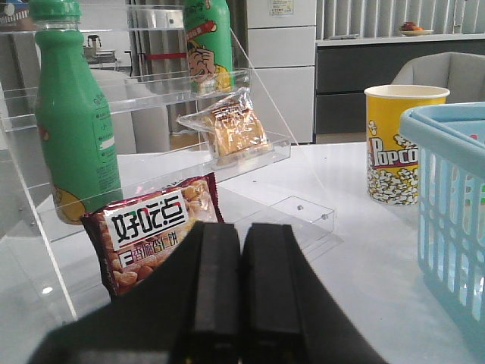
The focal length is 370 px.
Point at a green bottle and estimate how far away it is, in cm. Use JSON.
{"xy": [73, 115], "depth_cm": 33.4}
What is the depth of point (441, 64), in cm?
170.1
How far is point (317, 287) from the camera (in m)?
0.083
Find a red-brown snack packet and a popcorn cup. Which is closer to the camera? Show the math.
Red-brown snack packet: pixel (133, 233), depth ≈ 34.6 cm
Popcorn cup: pixel (391, 153), depth ≈ 57.0 cm
Comparison: 34.6 < 57.0
Closer to the camera: red-brown snack packet
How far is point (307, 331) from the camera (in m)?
0.068
